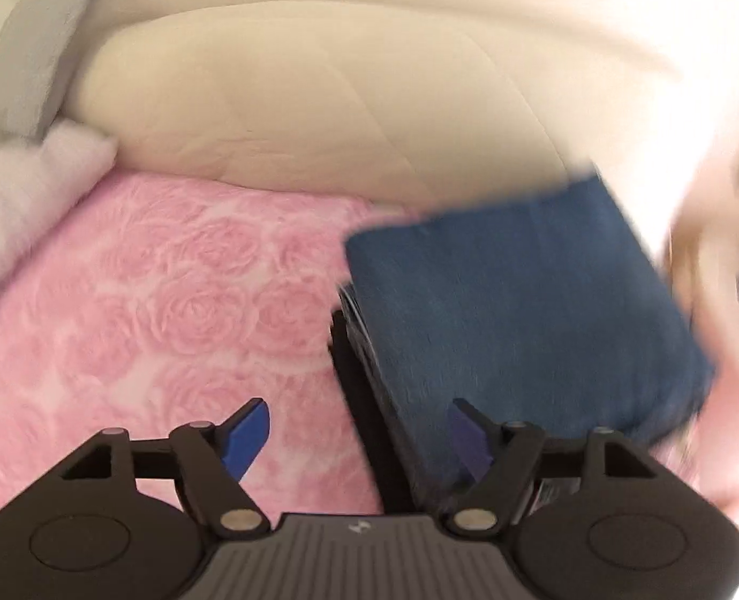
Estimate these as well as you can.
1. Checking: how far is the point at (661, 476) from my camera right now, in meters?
0.063 meters
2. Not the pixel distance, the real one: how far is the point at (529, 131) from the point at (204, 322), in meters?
0.459 meters
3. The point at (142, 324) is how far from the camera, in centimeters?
44.8 centimeters
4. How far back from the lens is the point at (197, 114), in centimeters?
53.5 centimeters
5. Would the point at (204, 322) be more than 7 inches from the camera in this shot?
yes
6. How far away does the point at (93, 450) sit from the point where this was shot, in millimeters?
76 millimeters
